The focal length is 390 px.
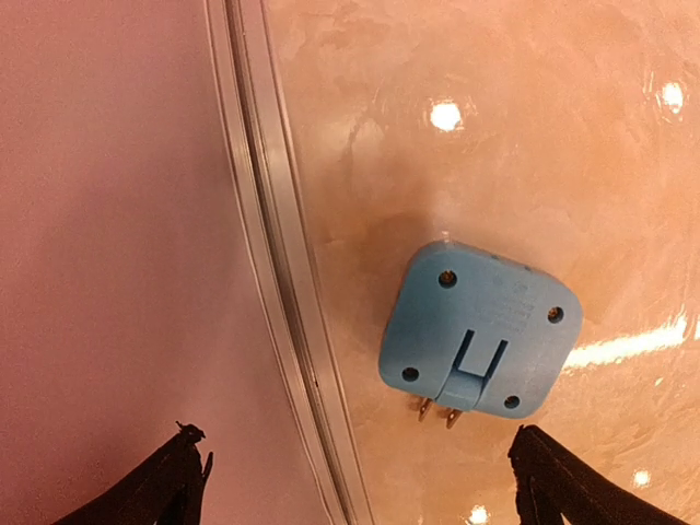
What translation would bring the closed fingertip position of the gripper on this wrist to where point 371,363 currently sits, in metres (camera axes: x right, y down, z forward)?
(0.007, -0.011, 0.054)

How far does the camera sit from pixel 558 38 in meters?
0.107

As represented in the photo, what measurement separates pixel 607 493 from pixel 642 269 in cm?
10.2

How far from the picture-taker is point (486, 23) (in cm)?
11.0

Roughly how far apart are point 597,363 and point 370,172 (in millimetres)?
120

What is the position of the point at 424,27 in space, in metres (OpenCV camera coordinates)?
(0.025, -0.080, 0.114)

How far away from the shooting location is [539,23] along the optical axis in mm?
106

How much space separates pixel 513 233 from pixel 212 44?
0.143 meters

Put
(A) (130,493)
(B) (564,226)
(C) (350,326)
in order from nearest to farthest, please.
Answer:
1. (A) (130,493)
2. (B) (564,226)
3. (C) (350,326)

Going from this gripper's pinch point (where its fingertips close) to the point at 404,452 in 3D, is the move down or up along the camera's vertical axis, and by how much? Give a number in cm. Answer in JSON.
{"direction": "down", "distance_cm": 3.4}

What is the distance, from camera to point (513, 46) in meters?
0.111

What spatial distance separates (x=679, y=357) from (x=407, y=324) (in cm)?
13.2

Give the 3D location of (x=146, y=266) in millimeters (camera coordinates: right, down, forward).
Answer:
(-65, 1, 112)

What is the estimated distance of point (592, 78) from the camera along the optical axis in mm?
108

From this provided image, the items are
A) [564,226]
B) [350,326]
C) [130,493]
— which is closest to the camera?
[130,493]

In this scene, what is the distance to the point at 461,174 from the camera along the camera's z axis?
0.125 m

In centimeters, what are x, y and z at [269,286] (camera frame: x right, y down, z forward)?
(-3.5, 1.0, 16.2)

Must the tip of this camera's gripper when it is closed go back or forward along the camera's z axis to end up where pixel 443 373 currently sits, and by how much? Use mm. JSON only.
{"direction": "forward", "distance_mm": 33}

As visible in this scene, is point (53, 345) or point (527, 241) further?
point (527, 241)

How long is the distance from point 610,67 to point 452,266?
0.096 meters

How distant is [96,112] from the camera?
9.2 cm

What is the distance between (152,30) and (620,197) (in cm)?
18.5

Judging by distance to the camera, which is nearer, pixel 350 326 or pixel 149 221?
pixel 149 221

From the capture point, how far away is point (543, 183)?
0.121m

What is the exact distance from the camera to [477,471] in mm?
156

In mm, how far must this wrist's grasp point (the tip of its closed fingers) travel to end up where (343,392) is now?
60

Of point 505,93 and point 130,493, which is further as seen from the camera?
point 505,93
